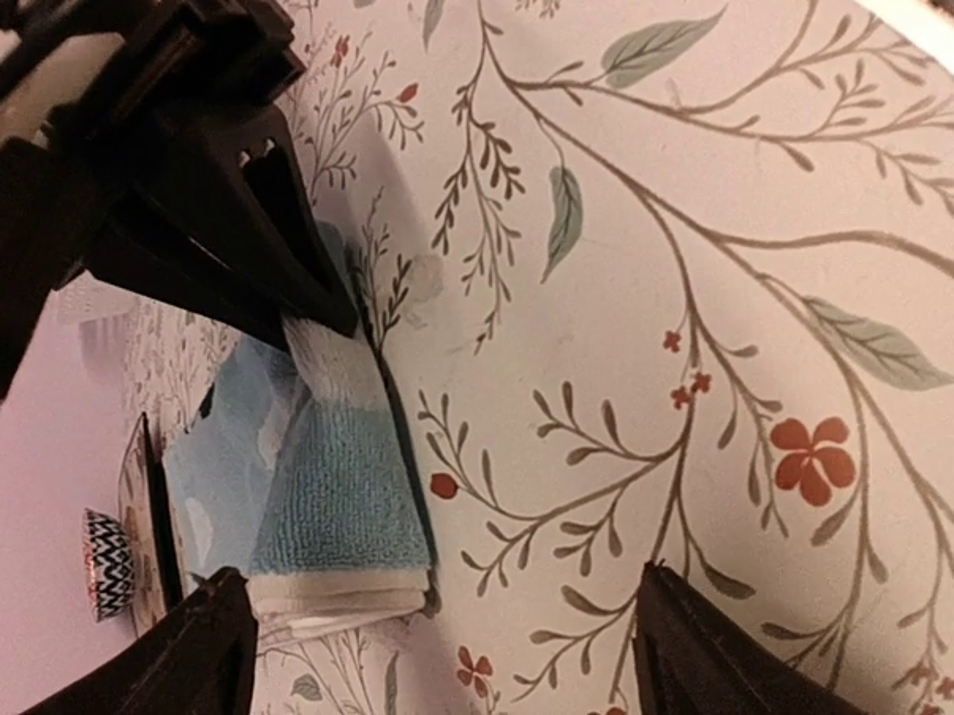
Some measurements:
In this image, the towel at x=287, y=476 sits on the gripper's left.
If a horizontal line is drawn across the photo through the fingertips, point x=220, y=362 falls above it.
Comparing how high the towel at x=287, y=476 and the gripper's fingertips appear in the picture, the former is higher.
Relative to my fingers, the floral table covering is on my right.
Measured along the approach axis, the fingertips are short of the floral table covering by 1.9 inches.
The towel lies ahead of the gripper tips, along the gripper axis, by 1.7 inches.
